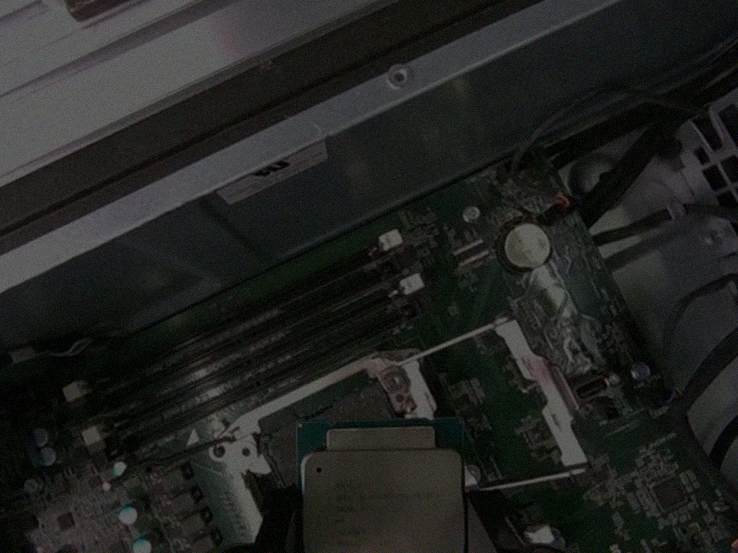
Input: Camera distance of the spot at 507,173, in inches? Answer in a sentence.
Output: The range from the camera to the spot at 507,173 is 10.2 inches.
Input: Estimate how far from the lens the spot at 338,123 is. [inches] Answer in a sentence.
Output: The camera is separated from the spot at 338,123 by 4.3 inches.
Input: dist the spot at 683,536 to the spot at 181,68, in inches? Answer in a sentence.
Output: Measured point to point, the spot at 683,536 and the spot at 181,68 are 12.5 inches apart.
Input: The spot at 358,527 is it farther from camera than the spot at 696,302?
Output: no
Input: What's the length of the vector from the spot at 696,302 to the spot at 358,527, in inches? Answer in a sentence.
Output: The 3D distance between the spot at 696,302 and the spot at 358,527 comes to 8.2 inches.
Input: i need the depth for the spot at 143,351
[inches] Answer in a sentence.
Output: From the viewpoint of this photo, the spot at 143,351 is 9.9 inches away.
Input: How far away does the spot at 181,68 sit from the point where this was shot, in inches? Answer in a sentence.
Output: The range from the camera to the spot at 181,68 is 11.2 inches.
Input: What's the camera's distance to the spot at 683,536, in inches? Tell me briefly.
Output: The camera depth at the spot at 683,536 is 9.7 inches.
